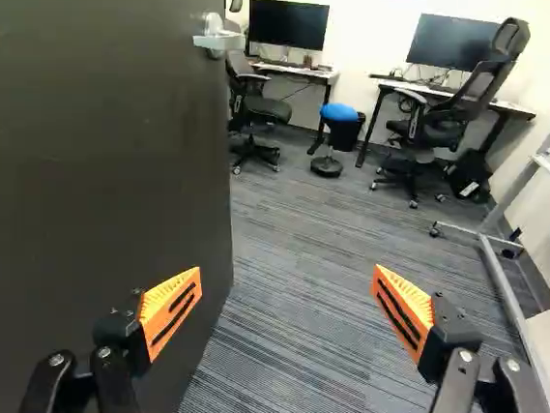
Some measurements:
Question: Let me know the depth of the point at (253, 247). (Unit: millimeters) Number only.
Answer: 1377

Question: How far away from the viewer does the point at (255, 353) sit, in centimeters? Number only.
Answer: 89.7

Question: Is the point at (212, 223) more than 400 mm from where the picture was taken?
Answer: yes

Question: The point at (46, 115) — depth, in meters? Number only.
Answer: 0.246

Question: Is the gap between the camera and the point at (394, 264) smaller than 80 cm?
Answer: no

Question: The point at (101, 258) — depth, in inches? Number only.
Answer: 13.3

